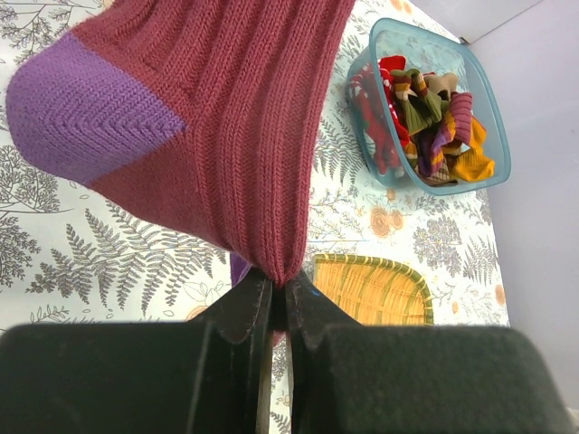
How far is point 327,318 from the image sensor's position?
80mm

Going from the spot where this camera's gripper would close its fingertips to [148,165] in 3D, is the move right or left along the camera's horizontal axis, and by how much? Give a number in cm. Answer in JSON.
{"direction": "left", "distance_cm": 3.9}

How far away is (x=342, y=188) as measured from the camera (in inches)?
18.19

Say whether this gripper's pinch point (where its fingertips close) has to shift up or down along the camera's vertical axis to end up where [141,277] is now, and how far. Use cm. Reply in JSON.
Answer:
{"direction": "down", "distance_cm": 2.9}

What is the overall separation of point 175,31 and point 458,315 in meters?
0.607

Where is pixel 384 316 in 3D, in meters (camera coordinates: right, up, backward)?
(0.131, -0.123, -0.452)

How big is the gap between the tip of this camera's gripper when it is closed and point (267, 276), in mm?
37

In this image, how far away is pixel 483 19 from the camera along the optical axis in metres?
0.778

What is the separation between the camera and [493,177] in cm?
58.8

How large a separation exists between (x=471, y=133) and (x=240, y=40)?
0.524 m

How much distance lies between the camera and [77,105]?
9.7cm

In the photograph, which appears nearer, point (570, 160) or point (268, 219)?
point (268, 219)

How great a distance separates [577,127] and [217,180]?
2.682ft

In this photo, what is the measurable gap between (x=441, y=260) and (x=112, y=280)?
493 millimetres

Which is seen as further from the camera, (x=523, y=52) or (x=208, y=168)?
(x=523, y=52)

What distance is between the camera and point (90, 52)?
9.9 centimetres

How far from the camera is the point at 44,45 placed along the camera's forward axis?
282mm

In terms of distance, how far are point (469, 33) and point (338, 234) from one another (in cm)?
69.0

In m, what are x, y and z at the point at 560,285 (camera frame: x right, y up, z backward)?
(0.519, -0.121, -0.654)

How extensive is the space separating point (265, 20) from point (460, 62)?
0.668 metres

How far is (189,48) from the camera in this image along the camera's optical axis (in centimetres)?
9.9

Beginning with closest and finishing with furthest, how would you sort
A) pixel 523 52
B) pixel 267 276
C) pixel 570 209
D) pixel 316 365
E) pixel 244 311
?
pixel 316 365 → pixel 244 311 → pixel 267 276 → pixel 570 209 → pixel 523 52

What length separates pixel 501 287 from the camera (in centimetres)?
69.0

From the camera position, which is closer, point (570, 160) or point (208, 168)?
point (208, 168)

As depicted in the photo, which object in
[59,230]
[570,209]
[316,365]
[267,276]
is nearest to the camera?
[316,365]

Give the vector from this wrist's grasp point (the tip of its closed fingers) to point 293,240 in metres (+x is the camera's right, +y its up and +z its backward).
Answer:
(0.005, 0.012, 0.043)

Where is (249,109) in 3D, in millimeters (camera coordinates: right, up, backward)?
(-9, 31, -100)
